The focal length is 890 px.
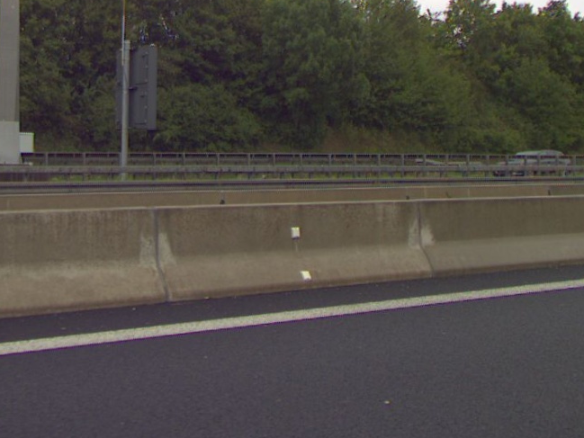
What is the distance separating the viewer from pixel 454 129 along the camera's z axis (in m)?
69.3

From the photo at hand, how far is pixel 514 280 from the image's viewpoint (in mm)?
9861

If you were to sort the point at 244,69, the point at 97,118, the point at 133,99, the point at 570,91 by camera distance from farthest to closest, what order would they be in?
the point at 570,91 → the point at 244,69 → the point at 97,118 → the point at 133,99

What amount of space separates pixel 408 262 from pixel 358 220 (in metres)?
0.75

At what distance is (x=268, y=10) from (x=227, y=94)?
638cm

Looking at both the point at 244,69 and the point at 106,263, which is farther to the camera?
the point at 244,69

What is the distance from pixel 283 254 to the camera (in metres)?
9.08

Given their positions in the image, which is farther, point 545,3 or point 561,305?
point 545,3

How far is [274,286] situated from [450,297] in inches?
62.5

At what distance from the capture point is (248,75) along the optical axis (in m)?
57.1

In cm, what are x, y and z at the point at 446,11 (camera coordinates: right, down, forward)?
(1289, -1710, 7853)

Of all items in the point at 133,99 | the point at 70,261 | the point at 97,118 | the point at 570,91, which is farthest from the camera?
the point at 570,91

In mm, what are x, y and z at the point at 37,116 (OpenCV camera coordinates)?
(-14269, -5462, 48216)

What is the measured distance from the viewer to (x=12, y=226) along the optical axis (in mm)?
7108

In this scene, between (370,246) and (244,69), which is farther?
(244,69)

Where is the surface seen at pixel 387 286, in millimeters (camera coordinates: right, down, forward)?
(879, 616, 9115)

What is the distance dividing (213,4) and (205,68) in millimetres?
5044

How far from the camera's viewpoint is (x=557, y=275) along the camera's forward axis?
1030 centimetres

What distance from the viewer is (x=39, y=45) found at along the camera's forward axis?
46.5 m

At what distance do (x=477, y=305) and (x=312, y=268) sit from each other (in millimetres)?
1621

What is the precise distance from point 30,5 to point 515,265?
43.7 metres

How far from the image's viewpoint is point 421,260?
33.8 ft

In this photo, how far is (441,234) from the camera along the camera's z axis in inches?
422
